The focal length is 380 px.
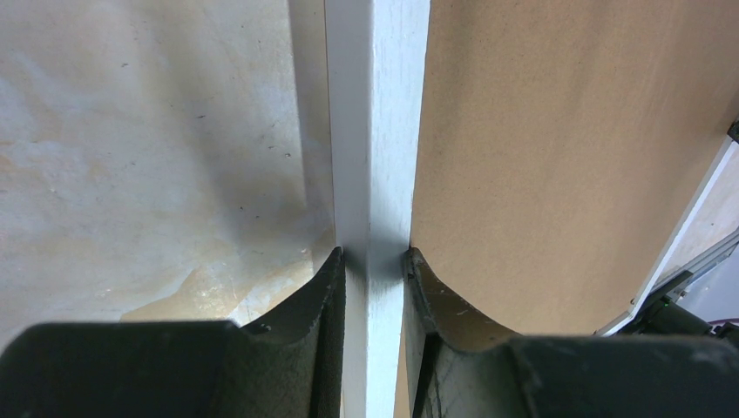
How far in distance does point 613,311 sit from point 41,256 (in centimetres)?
45.4

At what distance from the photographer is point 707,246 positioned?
0.556 meters

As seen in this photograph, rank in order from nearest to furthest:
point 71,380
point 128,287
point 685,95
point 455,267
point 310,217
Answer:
point 71,380 → point 128,287 → point 310,217 → point 455,267 → point 685,95

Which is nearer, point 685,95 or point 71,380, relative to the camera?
point 71,380

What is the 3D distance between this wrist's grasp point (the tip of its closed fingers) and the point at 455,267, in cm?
5.0

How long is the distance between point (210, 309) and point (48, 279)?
4.9 cm

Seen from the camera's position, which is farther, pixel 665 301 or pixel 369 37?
pixel 665 301

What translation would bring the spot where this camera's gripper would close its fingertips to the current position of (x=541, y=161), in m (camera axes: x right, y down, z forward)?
(0.077, -0.041, 0.026)

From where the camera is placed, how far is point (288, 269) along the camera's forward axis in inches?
5.79

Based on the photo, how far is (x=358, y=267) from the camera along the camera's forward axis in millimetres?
135

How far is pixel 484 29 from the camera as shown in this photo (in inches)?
4.82

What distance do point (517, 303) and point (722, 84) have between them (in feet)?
0.659

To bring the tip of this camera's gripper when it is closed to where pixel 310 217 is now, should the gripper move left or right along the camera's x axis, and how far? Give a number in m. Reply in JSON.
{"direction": "left", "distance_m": 0.024}

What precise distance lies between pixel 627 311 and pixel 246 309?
43.7cm

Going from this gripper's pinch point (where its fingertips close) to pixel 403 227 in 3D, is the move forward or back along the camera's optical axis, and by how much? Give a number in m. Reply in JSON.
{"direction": "back", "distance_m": 0.020}

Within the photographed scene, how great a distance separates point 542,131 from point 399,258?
87mm

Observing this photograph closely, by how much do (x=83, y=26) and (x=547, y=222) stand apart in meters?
0.210

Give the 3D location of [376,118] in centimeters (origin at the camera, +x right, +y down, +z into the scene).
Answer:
(0.0, -2.5, 10.4)

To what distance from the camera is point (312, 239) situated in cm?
14.6

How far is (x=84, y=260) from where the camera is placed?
0.105 metres

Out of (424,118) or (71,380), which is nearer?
(71,380)

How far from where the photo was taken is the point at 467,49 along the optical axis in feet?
0.402

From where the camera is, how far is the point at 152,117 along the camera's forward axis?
9.7 cm

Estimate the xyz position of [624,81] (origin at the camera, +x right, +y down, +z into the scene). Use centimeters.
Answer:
(12.0, -6.2, 18.0)

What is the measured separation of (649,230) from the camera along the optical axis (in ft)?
1.031

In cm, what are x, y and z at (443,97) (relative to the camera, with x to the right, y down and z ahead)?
(2.3, -3.7, 12.7)

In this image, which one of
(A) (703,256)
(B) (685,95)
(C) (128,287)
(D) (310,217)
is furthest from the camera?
(A) (703,256)
